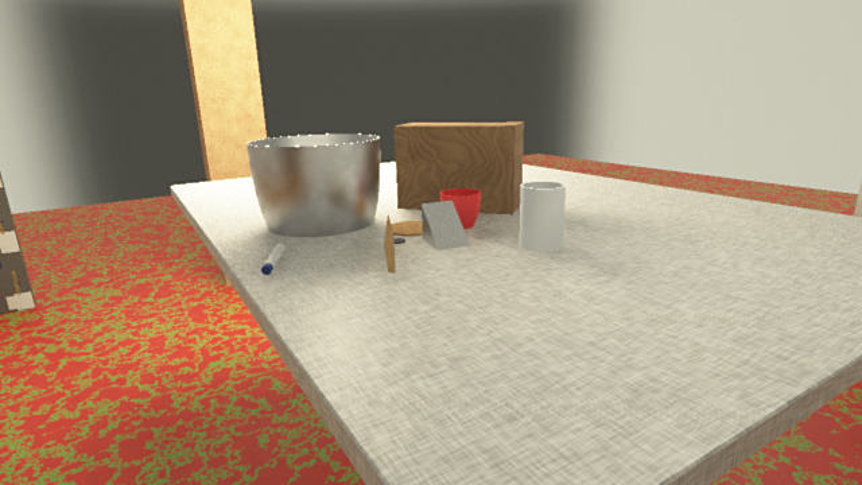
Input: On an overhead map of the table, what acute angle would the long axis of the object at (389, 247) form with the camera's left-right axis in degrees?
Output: 82°
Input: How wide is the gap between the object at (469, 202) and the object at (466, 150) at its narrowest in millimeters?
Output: 73 mm
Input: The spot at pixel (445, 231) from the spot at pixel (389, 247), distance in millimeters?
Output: 134 mm
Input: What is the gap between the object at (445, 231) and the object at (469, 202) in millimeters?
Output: 29 mm
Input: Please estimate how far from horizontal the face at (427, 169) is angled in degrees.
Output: 90°
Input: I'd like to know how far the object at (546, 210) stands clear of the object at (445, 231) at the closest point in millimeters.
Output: 80 mm
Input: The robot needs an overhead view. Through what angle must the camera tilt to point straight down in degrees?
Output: 73°
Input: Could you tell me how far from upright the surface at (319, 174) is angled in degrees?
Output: 2°
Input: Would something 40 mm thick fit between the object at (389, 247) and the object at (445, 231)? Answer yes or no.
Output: yes
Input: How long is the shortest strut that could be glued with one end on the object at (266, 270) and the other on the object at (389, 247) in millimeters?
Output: 164 mm
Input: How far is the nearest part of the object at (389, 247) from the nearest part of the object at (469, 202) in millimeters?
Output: 129 mm
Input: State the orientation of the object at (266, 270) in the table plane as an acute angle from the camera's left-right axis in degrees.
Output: 84°
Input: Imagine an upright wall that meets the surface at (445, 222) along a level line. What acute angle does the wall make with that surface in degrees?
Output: 48°
